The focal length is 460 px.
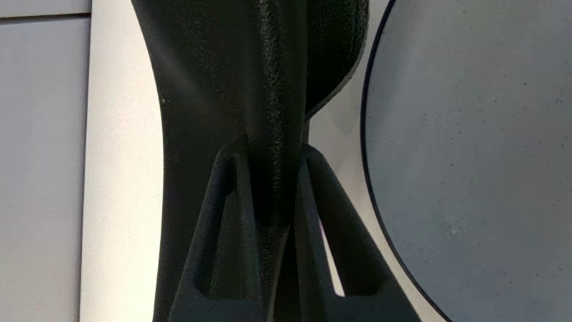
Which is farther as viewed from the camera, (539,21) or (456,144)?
(456,144)

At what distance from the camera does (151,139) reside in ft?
0.885

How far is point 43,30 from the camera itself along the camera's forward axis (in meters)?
0.237

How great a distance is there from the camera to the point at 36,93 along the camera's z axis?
0.808 feet

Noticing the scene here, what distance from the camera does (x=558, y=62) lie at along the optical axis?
176 millimetres

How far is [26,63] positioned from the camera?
0.234m

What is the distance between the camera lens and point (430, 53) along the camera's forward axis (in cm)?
18.5

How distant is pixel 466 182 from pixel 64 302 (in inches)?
11.55

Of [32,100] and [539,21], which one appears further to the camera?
[32,100]

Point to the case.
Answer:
(246, 39)

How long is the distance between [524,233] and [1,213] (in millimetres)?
265

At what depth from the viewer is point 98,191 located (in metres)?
0.302

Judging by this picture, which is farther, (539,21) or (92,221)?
(92,221)

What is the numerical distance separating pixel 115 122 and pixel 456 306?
0.690 feet

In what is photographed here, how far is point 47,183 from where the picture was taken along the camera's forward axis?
276 mm

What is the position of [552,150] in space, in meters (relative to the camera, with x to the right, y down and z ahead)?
(0.100, -0.004, 0.186)

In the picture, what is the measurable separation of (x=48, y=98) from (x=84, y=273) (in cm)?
14.5

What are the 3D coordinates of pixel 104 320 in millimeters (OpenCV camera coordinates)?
(-141, 124, 341)
